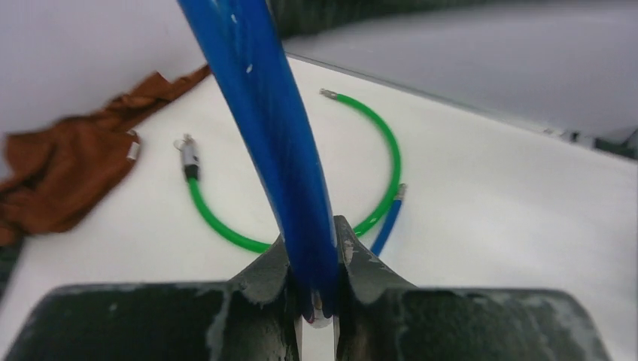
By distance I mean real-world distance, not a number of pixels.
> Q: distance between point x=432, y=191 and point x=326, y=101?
23.7 centimetres
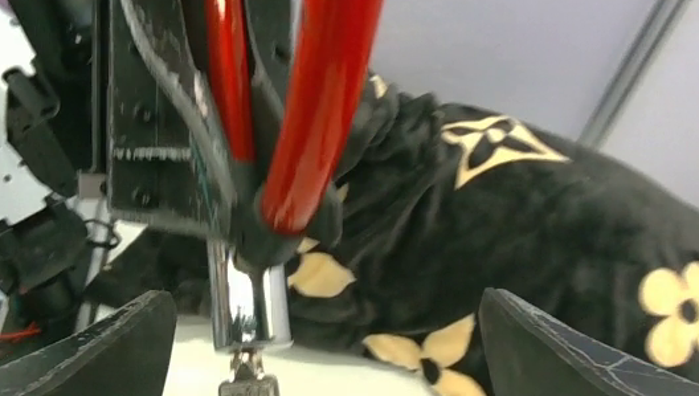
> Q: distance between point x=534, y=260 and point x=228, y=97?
42.3 centimetres
